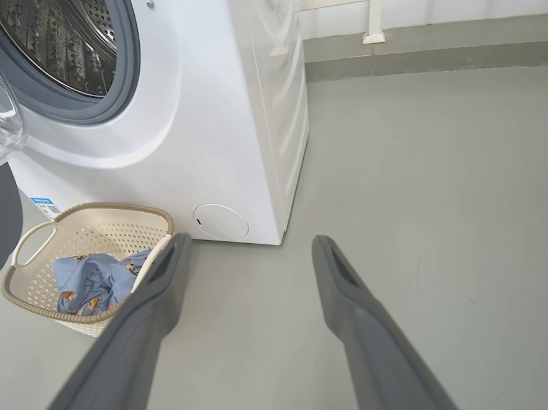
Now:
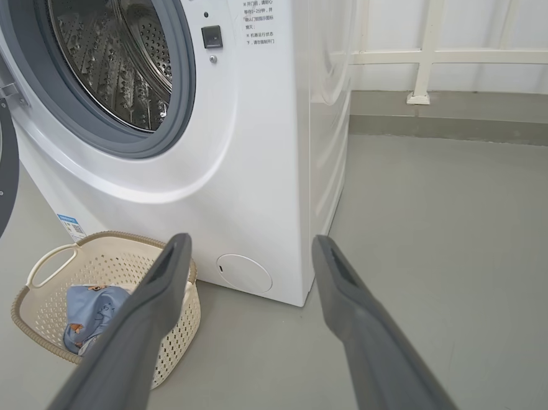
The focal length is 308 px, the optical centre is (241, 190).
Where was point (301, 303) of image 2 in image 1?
[278, 241]
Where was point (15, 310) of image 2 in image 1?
[5, 288]
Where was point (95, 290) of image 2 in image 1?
[80, 259]
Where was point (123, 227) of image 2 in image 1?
[98, 198]
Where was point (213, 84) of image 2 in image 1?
[154, 33]
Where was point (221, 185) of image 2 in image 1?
[182, 135]
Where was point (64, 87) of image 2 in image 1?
[10, 63]
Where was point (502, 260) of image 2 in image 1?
[460, 175]
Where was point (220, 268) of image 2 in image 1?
[198, 221]
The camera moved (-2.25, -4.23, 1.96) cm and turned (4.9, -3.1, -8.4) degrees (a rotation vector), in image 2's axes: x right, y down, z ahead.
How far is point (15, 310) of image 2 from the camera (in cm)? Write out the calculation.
Same point in image 1: (5, 288)
Lens distortion: too large to triangulate
Depth ≈ 45.8 cm
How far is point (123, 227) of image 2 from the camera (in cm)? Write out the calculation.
Same point in image 1: (98, 198)
Lens distortion: small
Without the rotation = (98, 198) rotated by (-4.9, 3.1, 8.4) degrees = (116, 204)
Shift in y = 204 − 227 = -23 px
Pixels from centre = 204 − 190 = 14 px
Depth = (focal length × move down − pixels from centre × move ahead) / shift = (308 × (-4.23) − 14 × 1.96) / (-23) = (-1302.84 − 27.44) / (-23) = -1330.28 / (-23) = 57.8 cm
